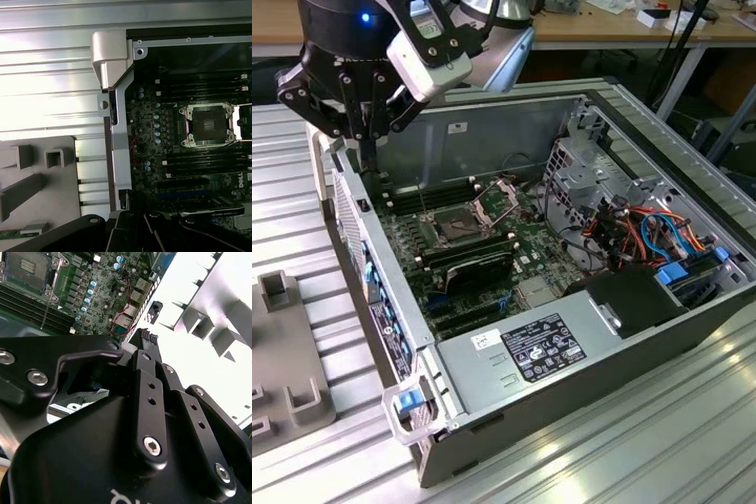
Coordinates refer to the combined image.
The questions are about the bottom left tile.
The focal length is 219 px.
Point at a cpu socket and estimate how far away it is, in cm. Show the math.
Position in the image: (30, 266)
Edges: (5, 272), (49, 272)
Apparent size = 49 - 5 = 44 px
Actual size ≈ 6.5 cm
Distance = focal length · actual size / apparent size = 219 · 6.5 / 44 = 32.4 cm
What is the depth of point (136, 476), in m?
0.066
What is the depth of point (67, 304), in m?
0.329
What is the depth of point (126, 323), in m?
0.319
